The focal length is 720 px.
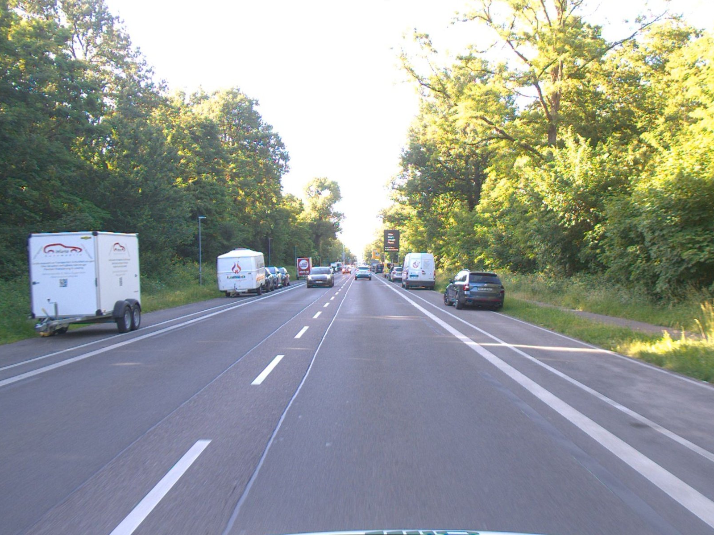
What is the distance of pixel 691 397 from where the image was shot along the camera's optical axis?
869 cm

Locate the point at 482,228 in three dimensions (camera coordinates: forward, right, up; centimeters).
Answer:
(5806, 1017, 306)

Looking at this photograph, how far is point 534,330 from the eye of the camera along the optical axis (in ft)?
58.6

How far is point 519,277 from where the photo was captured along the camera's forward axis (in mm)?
44843

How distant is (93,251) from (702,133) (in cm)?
1625

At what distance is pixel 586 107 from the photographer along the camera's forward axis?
138 ft

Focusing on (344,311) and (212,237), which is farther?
(212,237)

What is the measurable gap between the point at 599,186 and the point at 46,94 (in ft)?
83.3

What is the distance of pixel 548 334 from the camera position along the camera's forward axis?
54.6ft

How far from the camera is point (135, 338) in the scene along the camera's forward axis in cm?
1655

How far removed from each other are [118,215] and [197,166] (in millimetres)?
37222

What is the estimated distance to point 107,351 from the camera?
13784mm

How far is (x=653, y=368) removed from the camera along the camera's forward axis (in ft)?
36.8

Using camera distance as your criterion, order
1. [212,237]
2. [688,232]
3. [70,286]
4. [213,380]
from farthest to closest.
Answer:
[212,237] > [688,232] > [70,286] > [213,380]

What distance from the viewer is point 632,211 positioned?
26638 mm

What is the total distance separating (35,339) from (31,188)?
2137 cm

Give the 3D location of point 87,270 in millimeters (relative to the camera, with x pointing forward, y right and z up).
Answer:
(16776, -6179, -61)

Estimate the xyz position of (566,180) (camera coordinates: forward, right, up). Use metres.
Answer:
(34.41, 10.10, 4.02)

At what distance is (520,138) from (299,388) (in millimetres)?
34276

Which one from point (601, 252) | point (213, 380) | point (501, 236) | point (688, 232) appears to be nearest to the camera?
point (213, 380)

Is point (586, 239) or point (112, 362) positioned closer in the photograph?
point (112, 362)

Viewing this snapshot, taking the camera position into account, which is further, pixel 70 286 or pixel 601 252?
pixel 601 252

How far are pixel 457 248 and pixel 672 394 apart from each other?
6136 cm
